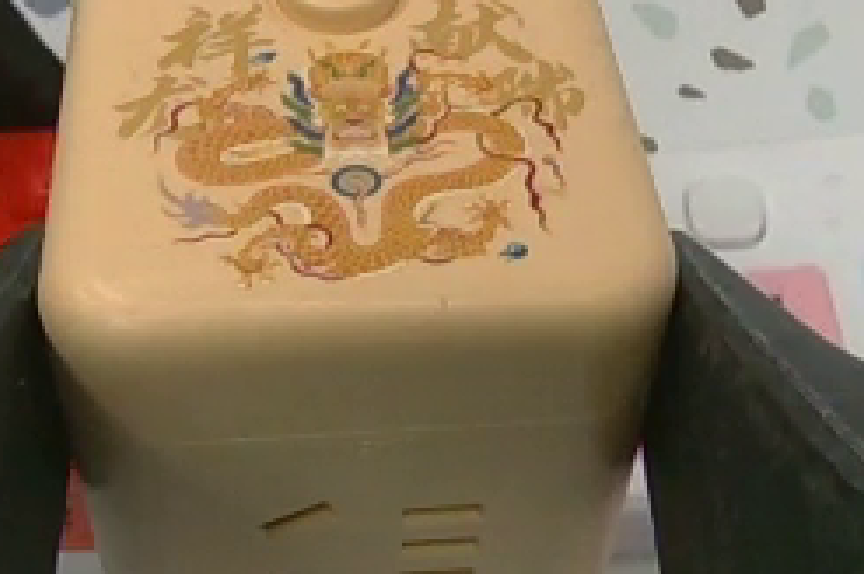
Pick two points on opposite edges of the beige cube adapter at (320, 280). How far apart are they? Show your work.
Actual span ≈ 5.4 cm
Edge pixels: (40, 297), (672, 259)
Span in pixels = √((672 - 40)² + (297 - 259)²) = 633 px
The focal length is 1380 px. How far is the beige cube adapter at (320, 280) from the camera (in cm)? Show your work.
Distance from the camera = focal length · actual span / span in pixels = 1380 · 5.4 / 633 = 11.8 cm
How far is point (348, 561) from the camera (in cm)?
13.9
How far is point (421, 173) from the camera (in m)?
0.124
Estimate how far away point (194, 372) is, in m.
0.116
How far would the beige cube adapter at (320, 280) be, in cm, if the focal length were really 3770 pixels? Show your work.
Distance from the camera = focal length · actual span / span in pixels = 3770 · 5.4 / 633 = 32.2 cm
